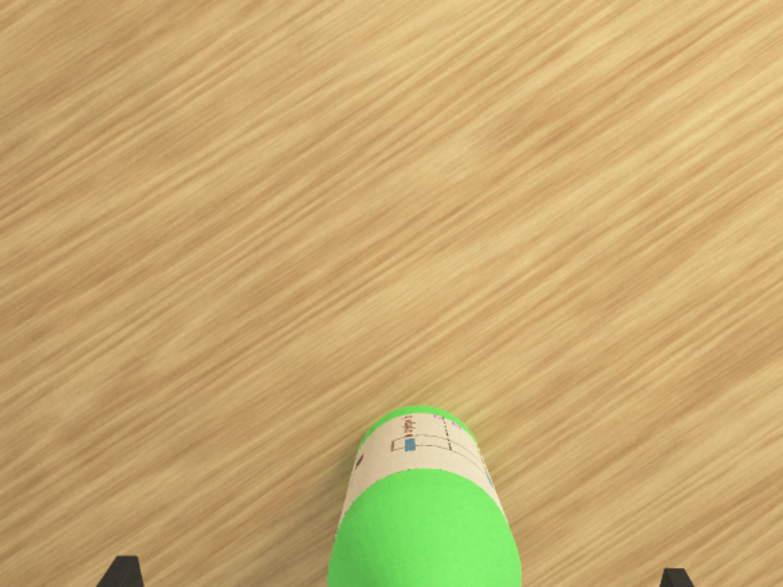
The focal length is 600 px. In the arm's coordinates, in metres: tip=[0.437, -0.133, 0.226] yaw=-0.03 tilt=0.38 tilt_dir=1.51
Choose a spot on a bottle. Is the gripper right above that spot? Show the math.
Bottle: pixel (423, 520)
Spot straight below the gripper: (405, 395)
Offset right in the image ~ 0.005 m
Offset up in the image ~ -0.011 m
Image right, in the arm's axes = (cos(yaw), sin(yaw)) = (cos(-0.03), sin(-0.03)) = (1.000, -0.030)
Image up, in the arm's axes = (-sin(yaw), cos(yaw)) = (0.030, 1.000)
Move = offset right * image right + offset up * image up = 0.005 * (1.000, -0.030) + (-0.011) * (0.030, 1.000) = (0.005, -0.011) m
Goal = tip + move = (0.437, -0.133) + (0.005, -0.011) = (0.442, -0.144) m
Length of the move = sqrt(0.005**2 + (-0.011)**2) = 0.012 m
Lined up (within 0.02 m)? 0.012 < 0.02, so yes
